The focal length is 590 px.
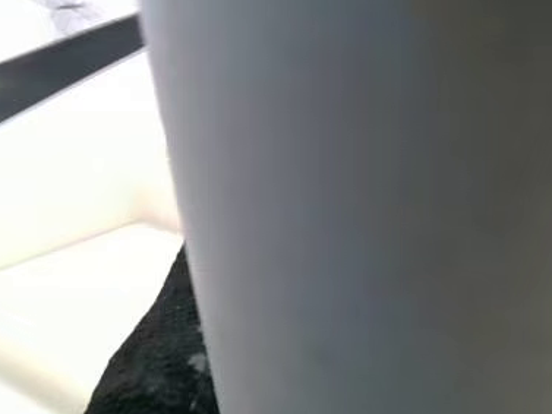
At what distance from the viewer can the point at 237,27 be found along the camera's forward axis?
4.3 centimetres

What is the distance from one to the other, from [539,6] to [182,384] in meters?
0.048

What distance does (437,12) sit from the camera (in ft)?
0.123

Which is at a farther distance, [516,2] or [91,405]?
[91,405]

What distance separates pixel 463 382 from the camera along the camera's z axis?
0.054m

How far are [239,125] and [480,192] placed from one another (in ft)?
0.064

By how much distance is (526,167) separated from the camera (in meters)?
0.042

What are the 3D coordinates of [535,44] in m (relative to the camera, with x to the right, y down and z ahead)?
(0.017, -0.011, 0.038)

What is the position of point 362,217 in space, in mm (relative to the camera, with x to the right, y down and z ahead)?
(7, 1, 46)

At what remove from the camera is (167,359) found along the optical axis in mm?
63

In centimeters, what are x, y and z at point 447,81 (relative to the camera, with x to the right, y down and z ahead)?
(1.2, -0.9, 3.9)

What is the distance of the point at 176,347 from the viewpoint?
64 mm

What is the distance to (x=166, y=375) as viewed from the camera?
0.062m

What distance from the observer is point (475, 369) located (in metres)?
0.053

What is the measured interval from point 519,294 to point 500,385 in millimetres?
11

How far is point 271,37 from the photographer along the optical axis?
0.138ft

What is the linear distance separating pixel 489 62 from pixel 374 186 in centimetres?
1.2

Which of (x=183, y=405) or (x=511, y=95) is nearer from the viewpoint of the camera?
(x=511, y=95)

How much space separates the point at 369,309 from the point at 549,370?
0.72 inches

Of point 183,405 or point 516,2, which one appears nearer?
point 516,2
